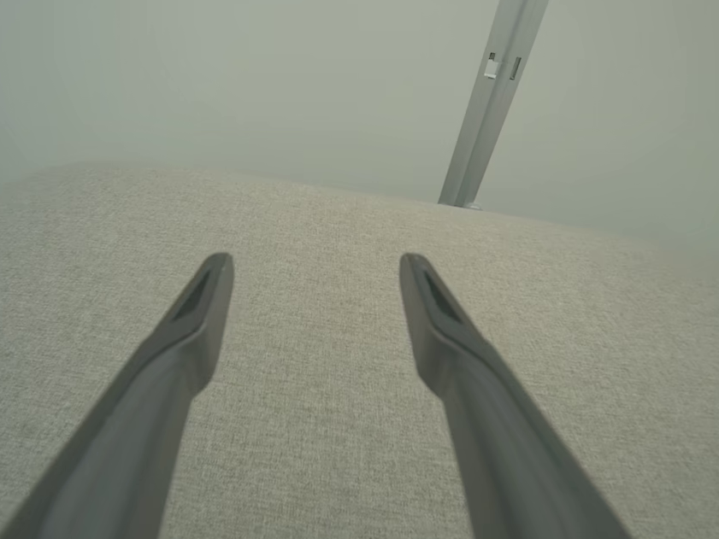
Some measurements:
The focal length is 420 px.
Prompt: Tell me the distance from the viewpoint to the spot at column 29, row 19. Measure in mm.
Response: About 603 millimetres

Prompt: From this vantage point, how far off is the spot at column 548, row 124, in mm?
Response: About 731 millimetres

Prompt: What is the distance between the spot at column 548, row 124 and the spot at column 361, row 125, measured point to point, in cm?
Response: About 31.5 centimetres

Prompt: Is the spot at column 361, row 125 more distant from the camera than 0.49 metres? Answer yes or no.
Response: Yes

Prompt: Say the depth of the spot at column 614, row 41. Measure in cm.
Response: About 65.8 centimetres

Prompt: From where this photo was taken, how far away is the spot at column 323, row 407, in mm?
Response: About 223 millimetres

